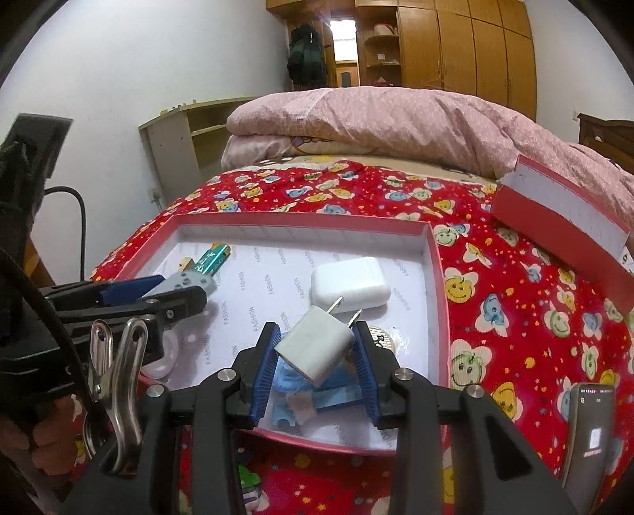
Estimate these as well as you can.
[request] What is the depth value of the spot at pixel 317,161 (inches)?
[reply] ~22.3 in
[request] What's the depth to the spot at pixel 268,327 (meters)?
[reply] ~0.113 m
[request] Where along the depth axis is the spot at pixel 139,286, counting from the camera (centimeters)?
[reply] ~14.8 cm
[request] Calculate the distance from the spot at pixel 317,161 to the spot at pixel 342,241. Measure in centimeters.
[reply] ~41.9 cm
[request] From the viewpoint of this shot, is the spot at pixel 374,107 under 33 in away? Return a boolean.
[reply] true
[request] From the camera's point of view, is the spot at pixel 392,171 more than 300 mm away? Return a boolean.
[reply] true
